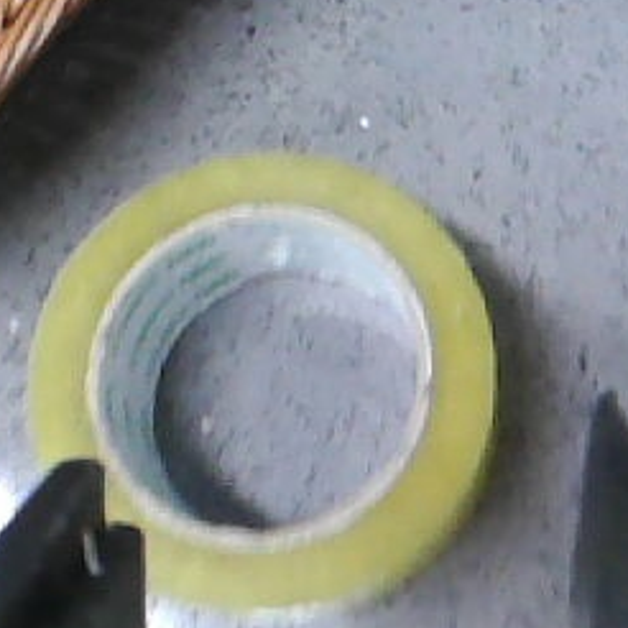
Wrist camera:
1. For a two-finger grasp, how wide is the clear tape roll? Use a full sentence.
From the image, the width of the clear tape roll is estimated at 4 inches.
